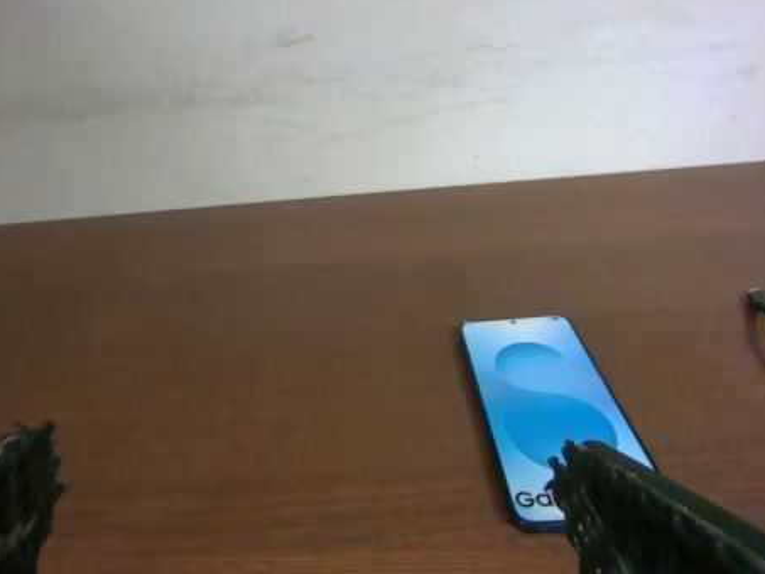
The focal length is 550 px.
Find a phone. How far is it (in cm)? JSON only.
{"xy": [547, 399], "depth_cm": 31.9}
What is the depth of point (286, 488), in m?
0.295
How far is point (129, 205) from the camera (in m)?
0.649
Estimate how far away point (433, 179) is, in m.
0.617
